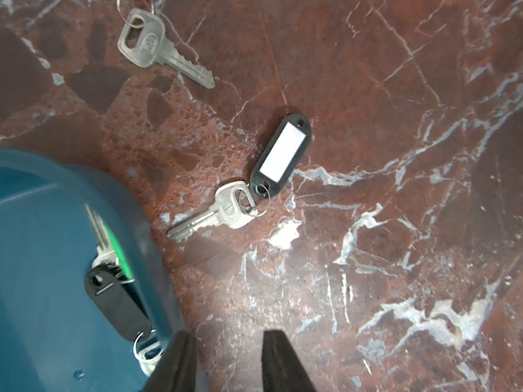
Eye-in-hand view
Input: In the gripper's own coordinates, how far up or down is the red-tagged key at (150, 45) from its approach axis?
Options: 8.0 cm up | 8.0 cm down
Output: 8.0 cm up
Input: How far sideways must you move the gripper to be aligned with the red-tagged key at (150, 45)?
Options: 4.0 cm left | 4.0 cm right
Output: 4.0 cm left
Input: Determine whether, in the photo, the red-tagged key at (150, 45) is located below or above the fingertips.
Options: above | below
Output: above
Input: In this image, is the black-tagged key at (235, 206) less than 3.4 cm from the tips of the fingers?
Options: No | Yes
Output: No
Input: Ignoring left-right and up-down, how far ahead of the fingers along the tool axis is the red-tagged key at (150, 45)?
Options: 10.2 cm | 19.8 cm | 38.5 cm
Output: 10.2 cm
